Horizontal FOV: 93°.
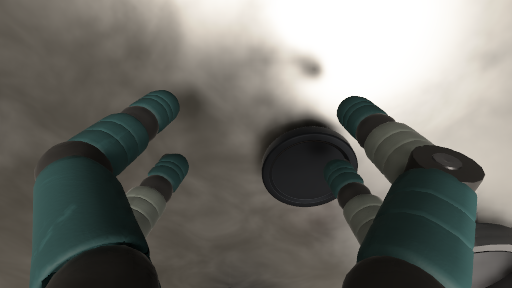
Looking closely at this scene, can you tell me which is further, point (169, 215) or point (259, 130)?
point (169, 215)

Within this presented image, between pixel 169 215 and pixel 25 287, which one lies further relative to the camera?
pixel 25 287

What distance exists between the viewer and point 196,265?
25.9 centimetres

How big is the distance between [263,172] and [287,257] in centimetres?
13.2

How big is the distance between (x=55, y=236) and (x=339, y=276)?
28.7 cm

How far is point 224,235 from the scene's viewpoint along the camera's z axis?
0.231m

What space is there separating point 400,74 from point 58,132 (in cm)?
23.0

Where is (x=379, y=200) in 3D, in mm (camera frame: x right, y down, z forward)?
(55, 25, 108)

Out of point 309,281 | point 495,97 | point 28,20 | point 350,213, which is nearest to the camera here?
point 350,213

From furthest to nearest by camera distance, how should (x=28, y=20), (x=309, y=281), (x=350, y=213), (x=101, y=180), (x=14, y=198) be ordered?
(x=309, y=281), (x=14, y=198), (x=28, y=20), (x=350, y=213), (x=101, y=180)

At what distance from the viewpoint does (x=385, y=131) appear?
0.086m

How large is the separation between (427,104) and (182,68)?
156 millimetres

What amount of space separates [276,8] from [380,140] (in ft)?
0.291

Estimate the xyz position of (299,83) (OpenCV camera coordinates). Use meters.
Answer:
(0.027, -0.037, 0.151)

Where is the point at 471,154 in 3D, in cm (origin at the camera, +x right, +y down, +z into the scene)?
(15.7, 0.8, 17.8)

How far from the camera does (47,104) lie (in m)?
0.160

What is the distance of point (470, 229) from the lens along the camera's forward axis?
5.2cm

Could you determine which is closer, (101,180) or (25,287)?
(101,180)

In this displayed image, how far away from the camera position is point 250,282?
10.86 inches

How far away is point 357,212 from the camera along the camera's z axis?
0.105m

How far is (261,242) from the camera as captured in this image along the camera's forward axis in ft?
0.776

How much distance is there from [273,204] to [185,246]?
103 mm

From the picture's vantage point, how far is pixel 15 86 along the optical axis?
0.504 ft
